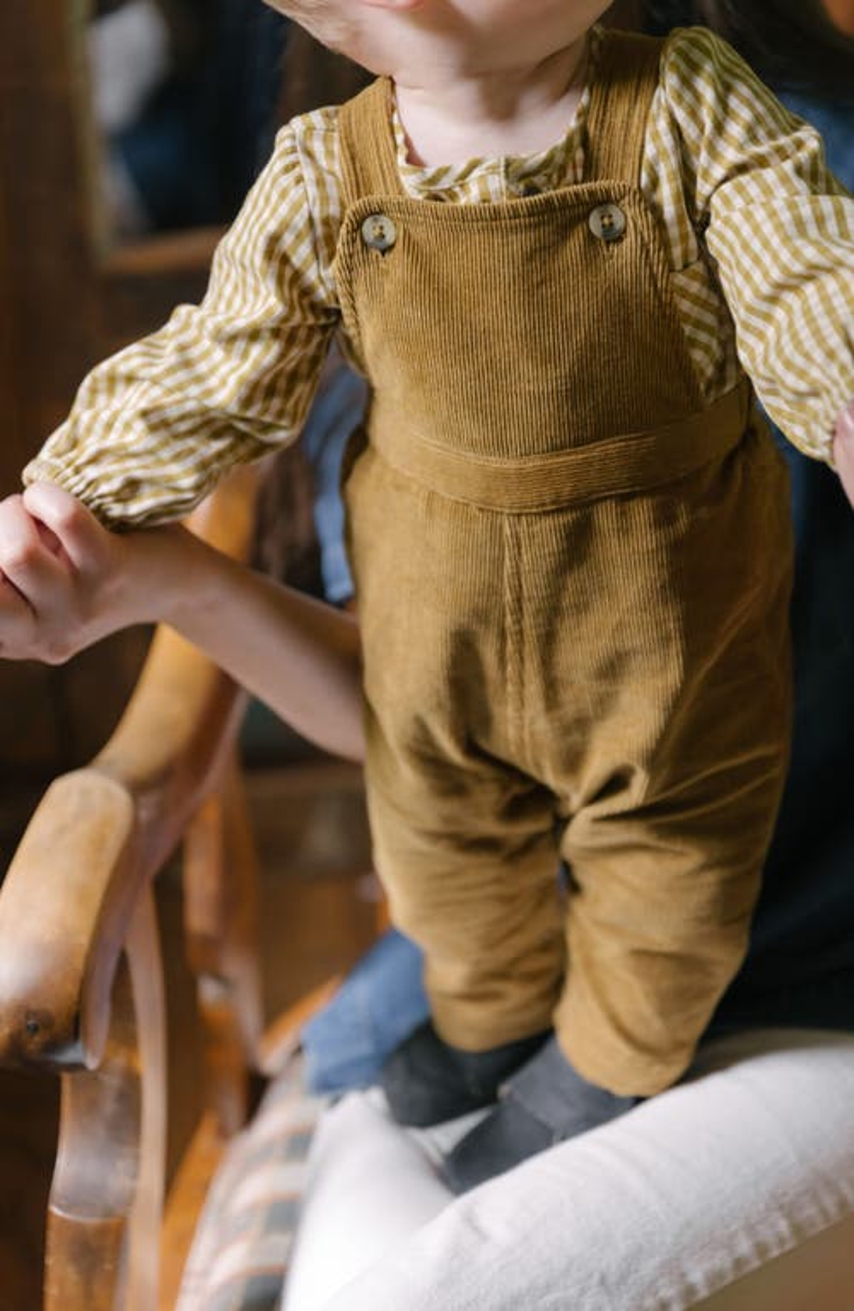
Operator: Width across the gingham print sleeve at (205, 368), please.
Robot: The gingham print sleeve at (205, 368): about 8.1 centimeters.
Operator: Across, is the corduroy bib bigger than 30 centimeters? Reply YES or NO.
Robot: NO.
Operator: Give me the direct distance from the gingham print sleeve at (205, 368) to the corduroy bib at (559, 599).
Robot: Best guess: 19.8 centimeters.
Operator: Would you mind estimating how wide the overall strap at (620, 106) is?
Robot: I'd put it at 2.6 centimeters.
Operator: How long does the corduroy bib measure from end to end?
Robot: It's about 50.6 centimeters long.
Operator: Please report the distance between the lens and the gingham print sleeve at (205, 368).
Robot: Depth: 111.1 centimeters.
